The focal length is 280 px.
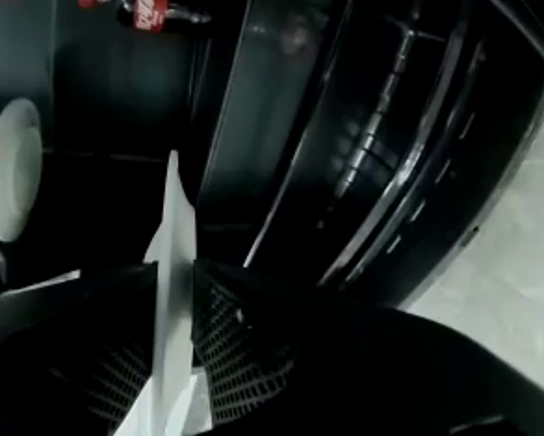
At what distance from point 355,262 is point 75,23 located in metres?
0.412

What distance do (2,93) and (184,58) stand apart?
24.9 cm

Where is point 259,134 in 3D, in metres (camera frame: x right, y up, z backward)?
(-0.011, 0.086, -0.289)

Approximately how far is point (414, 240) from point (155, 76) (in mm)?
363

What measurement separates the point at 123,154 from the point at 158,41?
0.176 meters

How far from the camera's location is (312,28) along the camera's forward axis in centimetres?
22.9

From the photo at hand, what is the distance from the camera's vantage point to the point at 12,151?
160 millimetres

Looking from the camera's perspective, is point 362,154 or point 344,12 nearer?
point 344,12

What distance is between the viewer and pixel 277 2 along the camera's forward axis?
0.196 meters

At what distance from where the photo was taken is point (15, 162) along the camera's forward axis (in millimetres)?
169

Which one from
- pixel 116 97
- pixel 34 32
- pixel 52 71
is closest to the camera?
pixel 34 32

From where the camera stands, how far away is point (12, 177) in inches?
6.57

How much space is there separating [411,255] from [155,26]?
357mm

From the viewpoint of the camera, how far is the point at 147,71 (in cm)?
29.5

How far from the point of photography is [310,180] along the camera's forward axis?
1.213ft

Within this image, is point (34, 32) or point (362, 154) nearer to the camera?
point (34, 32)

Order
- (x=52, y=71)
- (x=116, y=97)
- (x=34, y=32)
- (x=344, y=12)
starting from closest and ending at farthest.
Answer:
(x=344, y=12)
(x=34, y=32)
(x=52, y=71)
(x=116, y=97)

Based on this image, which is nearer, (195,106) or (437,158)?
(437,158)

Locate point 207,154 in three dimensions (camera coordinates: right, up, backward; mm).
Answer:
(-66, 64, -283)

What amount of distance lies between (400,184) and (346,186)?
15.6cm

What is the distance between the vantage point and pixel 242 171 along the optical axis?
0.314 m

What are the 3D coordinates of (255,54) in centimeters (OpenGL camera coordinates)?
(-0.8, 14.2, -22.4)

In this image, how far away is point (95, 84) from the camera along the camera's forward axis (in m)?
0.274
